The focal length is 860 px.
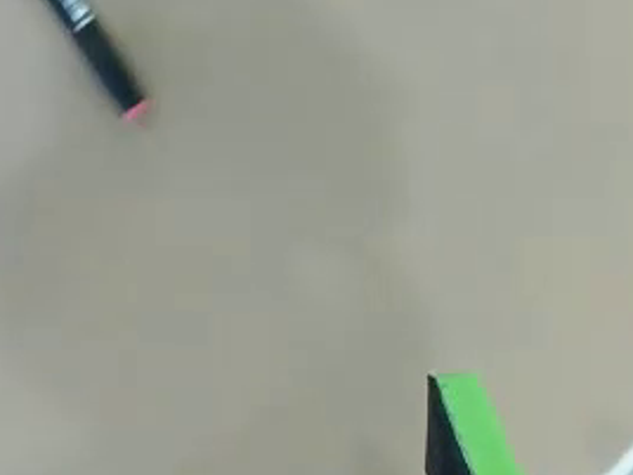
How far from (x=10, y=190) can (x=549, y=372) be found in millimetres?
220

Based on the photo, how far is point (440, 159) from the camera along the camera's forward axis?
1.006 feet

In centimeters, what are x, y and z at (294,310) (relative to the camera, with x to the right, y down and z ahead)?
(-0.8, 2.7, 31.4)

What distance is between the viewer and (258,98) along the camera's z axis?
291mm

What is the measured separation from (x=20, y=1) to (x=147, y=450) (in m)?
0.175

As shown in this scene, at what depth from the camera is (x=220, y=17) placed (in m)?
0.282

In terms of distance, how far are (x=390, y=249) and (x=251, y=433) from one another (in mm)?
89

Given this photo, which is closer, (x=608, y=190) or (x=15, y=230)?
(x=15, y=230)

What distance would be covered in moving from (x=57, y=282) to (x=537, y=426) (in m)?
0.201

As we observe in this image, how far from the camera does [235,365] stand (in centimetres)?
31.7

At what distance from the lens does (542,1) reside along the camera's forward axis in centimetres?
29.6

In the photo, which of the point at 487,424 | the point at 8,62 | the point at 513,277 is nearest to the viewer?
the point at 487,424

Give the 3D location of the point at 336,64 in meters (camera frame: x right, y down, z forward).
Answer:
(0.008, -0.059, 0.292)

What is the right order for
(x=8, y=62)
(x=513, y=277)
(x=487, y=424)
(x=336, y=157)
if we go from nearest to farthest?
(x=487, y=424) → (x=8, y=62) → (x=336, y=157) → (x=513, y=277)

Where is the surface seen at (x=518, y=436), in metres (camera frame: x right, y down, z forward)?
(0.085, 0.082, 0.345)

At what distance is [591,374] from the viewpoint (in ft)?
1.121

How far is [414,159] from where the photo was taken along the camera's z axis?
30.5 centimetres

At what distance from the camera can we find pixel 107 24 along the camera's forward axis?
0.907 feet

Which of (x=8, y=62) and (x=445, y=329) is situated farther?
(x=445, y=329)

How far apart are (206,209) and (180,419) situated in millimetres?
83

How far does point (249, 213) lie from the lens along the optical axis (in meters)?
0.302

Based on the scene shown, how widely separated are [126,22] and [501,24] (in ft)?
0.434

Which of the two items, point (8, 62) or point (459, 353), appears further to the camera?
point (459, 353)
